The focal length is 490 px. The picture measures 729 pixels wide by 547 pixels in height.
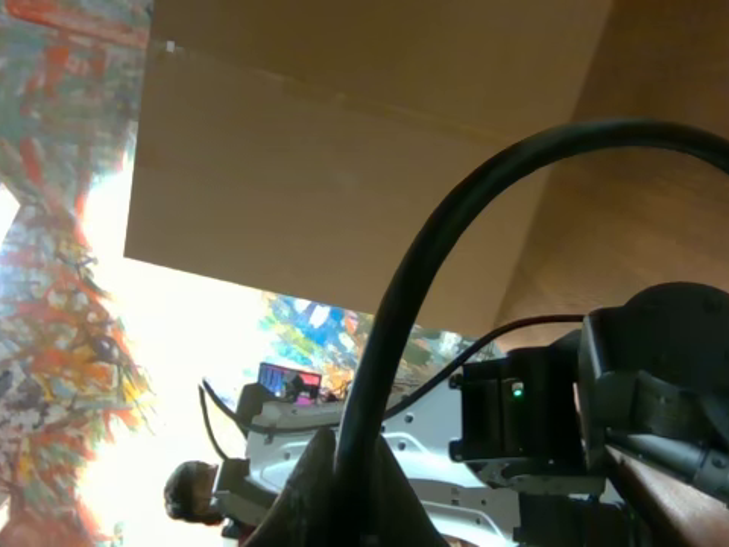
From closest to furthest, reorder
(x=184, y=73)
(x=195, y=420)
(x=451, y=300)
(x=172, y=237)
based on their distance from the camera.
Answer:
(x=184, y=73)
(x=172, y=237)
(x=451, y=300)
(x=195, y=420)

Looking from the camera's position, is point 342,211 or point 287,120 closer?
point 287,120

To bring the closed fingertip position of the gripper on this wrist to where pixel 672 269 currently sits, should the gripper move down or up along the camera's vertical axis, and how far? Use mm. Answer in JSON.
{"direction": "up", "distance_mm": 39}

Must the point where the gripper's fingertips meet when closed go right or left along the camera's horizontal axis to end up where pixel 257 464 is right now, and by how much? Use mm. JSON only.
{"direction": "left", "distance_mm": 81}

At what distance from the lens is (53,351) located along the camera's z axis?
2512 millimetres

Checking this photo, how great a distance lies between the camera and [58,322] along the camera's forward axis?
97.10 inches

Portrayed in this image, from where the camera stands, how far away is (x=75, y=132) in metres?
2.19

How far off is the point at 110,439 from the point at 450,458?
290.0 cm

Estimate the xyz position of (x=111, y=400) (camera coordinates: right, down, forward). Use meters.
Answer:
(-1.361, 0.682, 2.616)

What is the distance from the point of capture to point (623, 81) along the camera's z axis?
748 mm

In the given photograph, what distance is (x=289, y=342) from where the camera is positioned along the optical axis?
2598 millimetres

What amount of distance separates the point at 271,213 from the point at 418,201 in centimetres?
27.9

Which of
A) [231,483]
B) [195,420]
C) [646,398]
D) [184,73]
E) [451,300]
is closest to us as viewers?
[646,398]

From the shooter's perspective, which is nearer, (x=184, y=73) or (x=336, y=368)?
(x=184, y=73)

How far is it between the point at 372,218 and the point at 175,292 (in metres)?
1.82

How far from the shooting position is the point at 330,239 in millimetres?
954

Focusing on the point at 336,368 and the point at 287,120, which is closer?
the point at 287,120

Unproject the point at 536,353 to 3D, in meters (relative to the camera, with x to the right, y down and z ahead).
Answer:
(0.113, 0.052, 0.325)

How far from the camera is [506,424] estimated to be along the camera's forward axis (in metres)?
0.30

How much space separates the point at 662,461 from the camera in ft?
0.88

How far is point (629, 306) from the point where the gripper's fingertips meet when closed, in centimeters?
19.9

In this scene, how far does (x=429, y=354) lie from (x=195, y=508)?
149.1 centimetres

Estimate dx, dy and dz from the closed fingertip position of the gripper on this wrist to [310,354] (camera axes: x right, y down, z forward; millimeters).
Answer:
(-286, 398, 2534)

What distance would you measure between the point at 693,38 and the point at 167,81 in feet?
2.54

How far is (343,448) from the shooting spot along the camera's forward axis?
0.258 ft

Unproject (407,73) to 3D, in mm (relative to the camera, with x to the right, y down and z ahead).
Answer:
(75, -346, 853)

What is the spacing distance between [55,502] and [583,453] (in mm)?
3360
